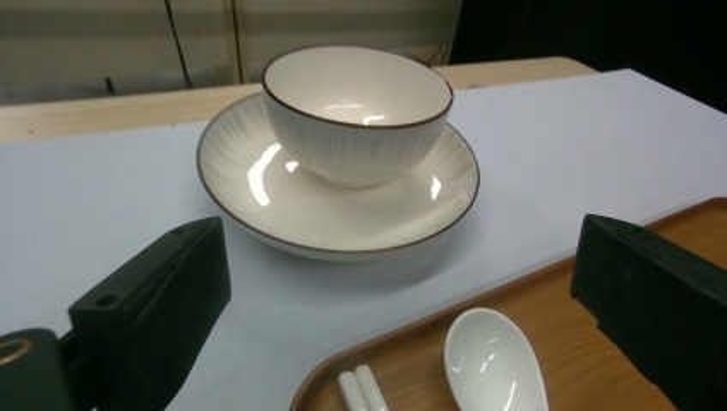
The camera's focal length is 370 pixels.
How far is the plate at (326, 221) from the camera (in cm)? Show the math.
Actual span ≈ 16.3 cm
Edges: (197, 161), (471, 206)
Apparent span = sqrt((471 - 197)^2 + (206 - 161)^2) = 278 px
Distance = focal length * actual span / apparent span = 370 * 16.3 / 278 = 21.7 cm
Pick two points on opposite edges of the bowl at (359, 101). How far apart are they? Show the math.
Actual span ≈ 9.7 cm
Edges: (270, 117), (446, 117)
Apparent span = 446 - 270 = 176 px
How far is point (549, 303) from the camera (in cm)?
20.4
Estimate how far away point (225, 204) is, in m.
0.203
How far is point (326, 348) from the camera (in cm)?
17.7
